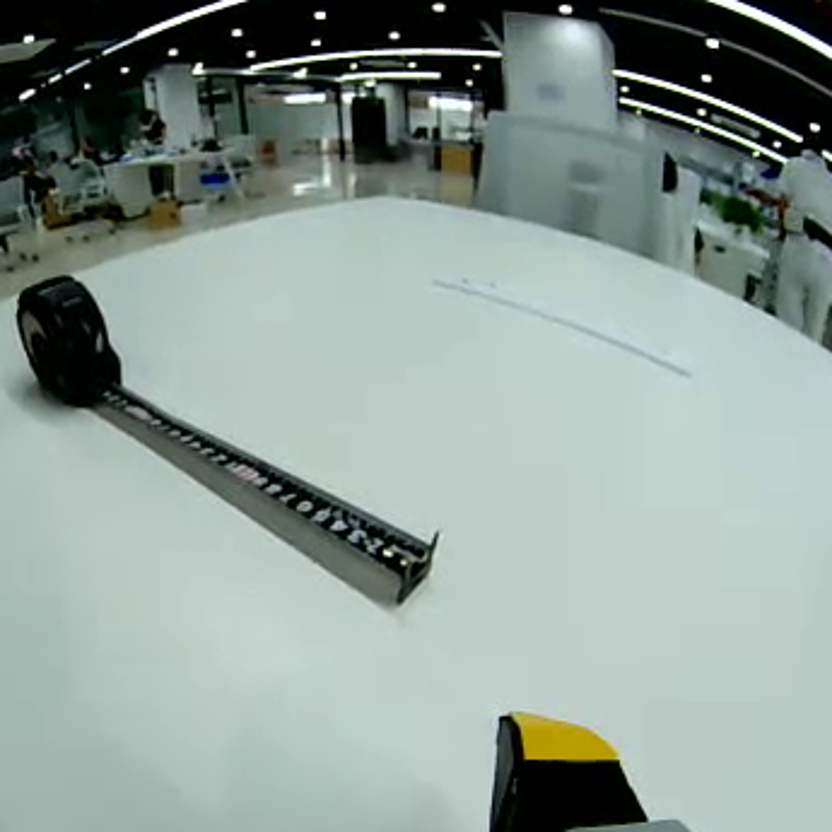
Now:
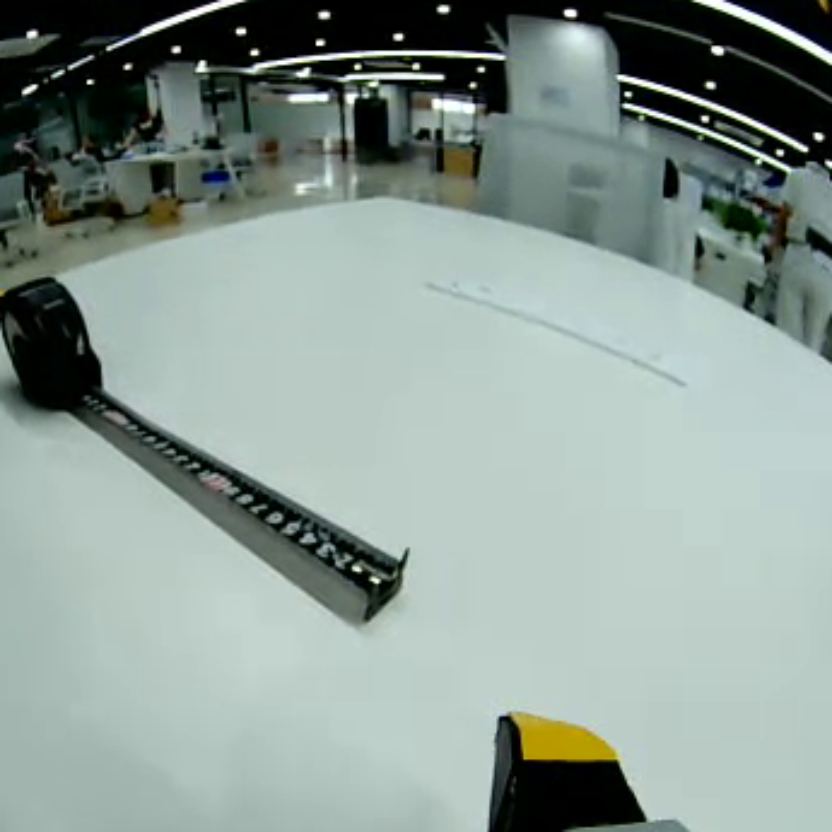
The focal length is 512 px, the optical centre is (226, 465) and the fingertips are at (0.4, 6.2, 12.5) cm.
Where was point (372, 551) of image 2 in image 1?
[402, 535]
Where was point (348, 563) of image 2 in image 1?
[379, 547]
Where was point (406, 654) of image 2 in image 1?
[437, 635]
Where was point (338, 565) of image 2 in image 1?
[370, 550]
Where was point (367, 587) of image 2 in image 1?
[399, 570]
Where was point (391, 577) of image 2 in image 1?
[422, 560]
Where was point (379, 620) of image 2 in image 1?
[411, 602]
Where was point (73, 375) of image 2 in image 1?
[92, 372]
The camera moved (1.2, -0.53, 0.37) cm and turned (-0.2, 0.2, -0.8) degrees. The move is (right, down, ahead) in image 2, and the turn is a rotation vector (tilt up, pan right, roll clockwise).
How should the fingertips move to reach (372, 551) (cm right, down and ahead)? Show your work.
Match in image 1: (402, 535)
Lens distortion: too large to triangulate
Depth: about 19.6 cm
Right of the camera: about 5.8 cm
Down from the camera: about 3.4 cm
From the fingertips = (right, down, depth) - fingertips = (5.8, 3.4, 19.6) - (0.4, 6.2, 12.5) = (5.4, -2.8, 7.1) cm
Between the fingers? no
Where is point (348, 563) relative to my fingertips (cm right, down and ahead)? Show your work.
Match in image 1: (379, 547)
Lens distortion: small
Without the rotation = (379, 547) rotated by (0.2, -0.2, 0.8) degrees = (376, 547)
Disparity in x = 376 - 348 = 28 px
Pixels from centre = 376 - 226 = 150 px
Depth = (focal length * move right - pixels from centre * move ahead) / disparity = (512 * 1.2 - 150 * 0.37) / 28 = (614.4 - 55.5) / 28 = 558.9 / 28 = 20.0 cm
Right of the camera: about 4.9 cm
Down from the camera: about 3.9 cm
From the fingertips = (right, down, depth) - fingertips = (4.9, 3.9, 20.0) - (0.4, 6.2, 12.5) = (4.5, -2.3, 7.5) cm
Between the fingers? no
